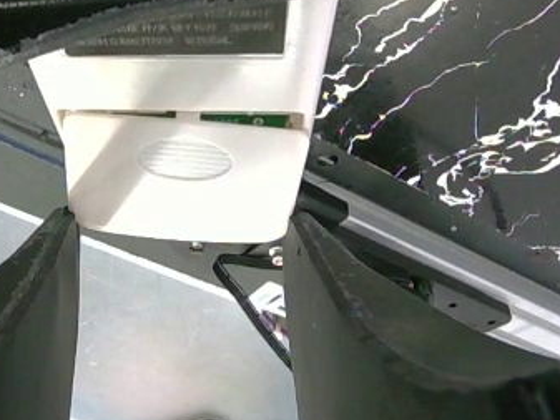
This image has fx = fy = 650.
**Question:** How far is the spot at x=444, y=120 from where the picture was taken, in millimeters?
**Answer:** ~352 millimeters

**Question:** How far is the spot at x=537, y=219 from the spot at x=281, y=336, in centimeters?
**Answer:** ~21.0 centimeters

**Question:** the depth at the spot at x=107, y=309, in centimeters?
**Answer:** ~51.6 centimeters

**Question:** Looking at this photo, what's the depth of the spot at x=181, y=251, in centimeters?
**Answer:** ~44.2 centimeters

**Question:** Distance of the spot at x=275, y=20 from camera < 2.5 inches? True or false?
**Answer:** false

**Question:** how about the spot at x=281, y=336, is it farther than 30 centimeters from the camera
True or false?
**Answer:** true

